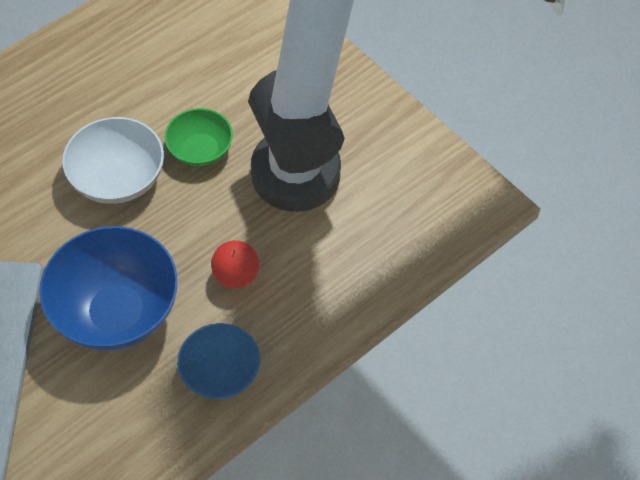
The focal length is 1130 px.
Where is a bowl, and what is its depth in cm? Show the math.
Location: (218, 360)
Edge pixels: (177, 361), (259, 361)
Size in the image = 259 − 177 = 82 px
Physical size ≈ 10.4 cm
Distance = focal length × physical size / size in the image = 1130 × 10.4 / 82 = 143.3 cm
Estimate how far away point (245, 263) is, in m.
1.468
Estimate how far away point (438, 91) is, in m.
2.686
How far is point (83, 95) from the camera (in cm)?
167.6
